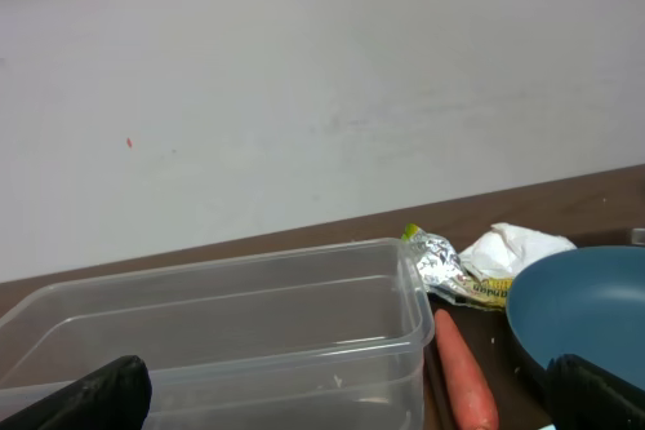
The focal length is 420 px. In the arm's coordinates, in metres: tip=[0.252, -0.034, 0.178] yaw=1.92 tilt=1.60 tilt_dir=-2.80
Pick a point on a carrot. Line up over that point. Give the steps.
Carrot: pixel (468, 390)
Where the gripper would land: below the image
Gap right in the image ≈ 0.063 m
Gap up in the image ≈ 0.138 m
Image right, in the arm's axes = (cos(yaw), sin(yaw)) = (cos(1.92), sin(1.92)) = (-0.342, 0.940)
Image up, in the arm's axes = (-sin(yaw), cos(yaw)) = (-0.940, -0.342)
Move = gap right * image right + gap up * image up = 0.063 * (-0.342, 0.940) + 0.138 * (-0.940, -0.342) = (-0.151, 0.012) m
Target = tip + move = (0.252, -0.034) + (-0.151, 0.012) = (0.101, -0.022) m
Length of the move = sqrt((-0.151)^2 + 0.012^2) = 0.151 m
Lined up to begin with (within 0.02 m)? 0.151 >= 0.02, so no
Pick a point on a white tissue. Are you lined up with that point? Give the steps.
White tissue: pixel (511, 247)
Where the gripper would land: below the image
Gap right in the image ≈ 0.152 m
Gap up in the image ≈ 0.315 m
Image right, in the arm's axes = (cos(yaw), sin(yaw)) = (cos(1.92), sin(1.92)) = (-0.342, 0.940)
Image up, in the arm's axes = (-sin(yaw), cos(yaw)) = (-0.940, -0.342)
Move = gap right * image right + gap up * image up = 0.152 * (-0.342, 0.940) + 0.315 * (-0.940, -0.342) = (-0.348, 0.035) m
Target = tip + move = (0.252, -0.034) + (-0.348, 0.035) = (-0.096, 0.001) m
Length of the move = sqrt((-0.348)^2 + 0.035^2) = 0.350 m
Lined up (within 0.02 m)? 0.350 >= 0.02, so no
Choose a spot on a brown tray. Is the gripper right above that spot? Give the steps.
Brown tray: pixel (483, 326)
Where the gripper would land: below the image
Gap right in the image ≈ 0.099 m
Gap up in the image ≈ 0.231 m
Image right, in the arm's axes = (cos(yaw), sin(yaw)) = (cos(1.92), sin(1.92)) = (-0.342, 0.940)
Image up, in the arm's axes = (-sin(yaw), cos(yaw)) = (-0.940, -0.342)
Move = gap right * image right + gap up * image up = 0.099 * (-0.342, 0.940) + 0.231 * (-0.940, -0.342) = (-0.251, 0.014) m
Target = tip + move = (0.252, -0.034) + (-0.251, 0.014) = (0.001, -0.020) m
Length of the move = sqrt((-0.251)^2 + 0.014^2) = 0.251 m
Lined up (within 0.02 m)? 0.251 >= 0.02, so no
